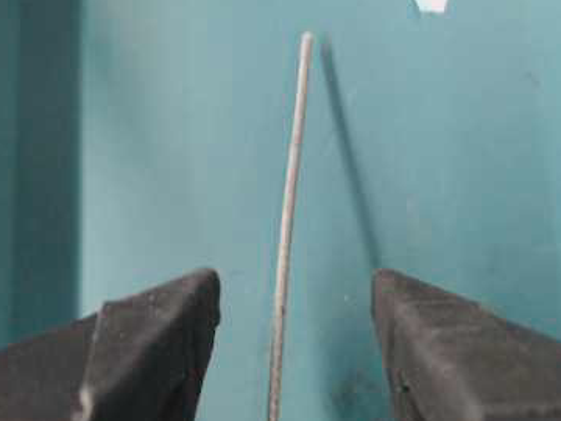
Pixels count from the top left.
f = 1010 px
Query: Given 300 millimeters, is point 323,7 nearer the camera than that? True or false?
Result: true
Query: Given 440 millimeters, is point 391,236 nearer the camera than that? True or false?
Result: true
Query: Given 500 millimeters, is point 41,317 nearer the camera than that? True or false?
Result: true
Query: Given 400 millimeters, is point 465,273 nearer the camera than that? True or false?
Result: true
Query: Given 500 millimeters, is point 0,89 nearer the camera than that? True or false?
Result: true
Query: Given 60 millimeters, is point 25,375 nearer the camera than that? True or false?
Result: false
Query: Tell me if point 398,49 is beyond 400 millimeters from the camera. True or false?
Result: false
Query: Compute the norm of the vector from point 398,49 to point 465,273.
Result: approx 49 millimeters
